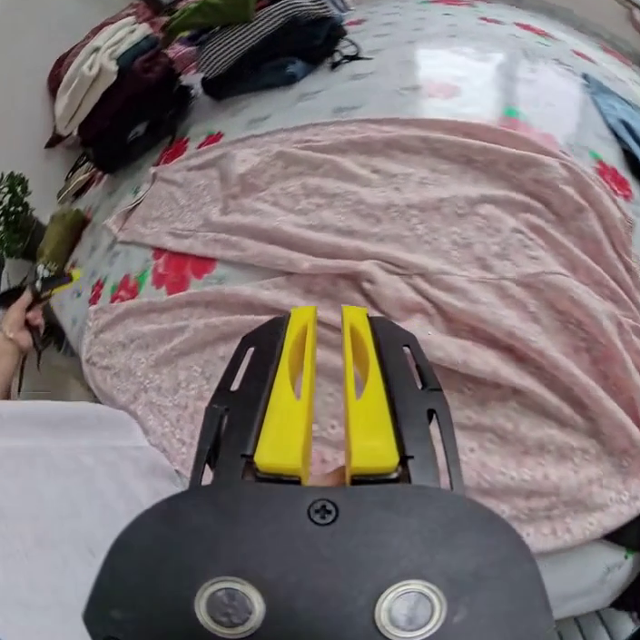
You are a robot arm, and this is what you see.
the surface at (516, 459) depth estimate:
8.0 in
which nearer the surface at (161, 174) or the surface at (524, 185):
The surface at (524, 185)
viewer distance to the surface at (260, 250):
14.5 in
